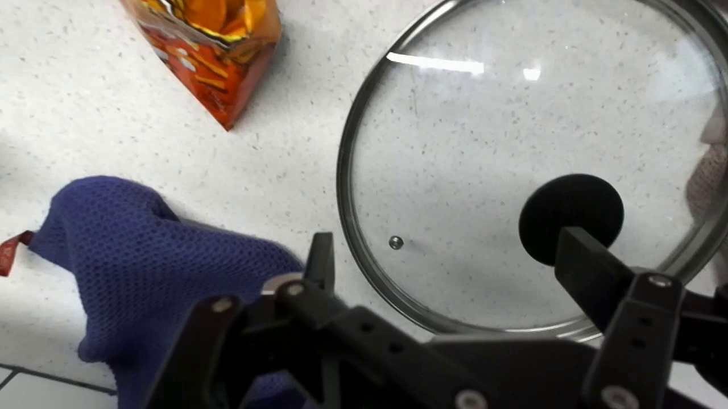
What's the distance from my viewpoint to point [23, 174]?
30.0 cm from the camera.
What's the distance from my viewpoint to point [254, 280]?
29.5 cm from the camera.
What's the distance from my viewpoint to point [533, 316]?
33.7 cm from the camera.
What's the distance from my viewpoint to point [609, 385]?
7.3 cm from the camera.
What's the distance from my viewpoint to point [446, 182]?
29.6 cm from the camera.
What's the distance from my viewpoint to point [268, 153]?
29.1 cm from the camera.
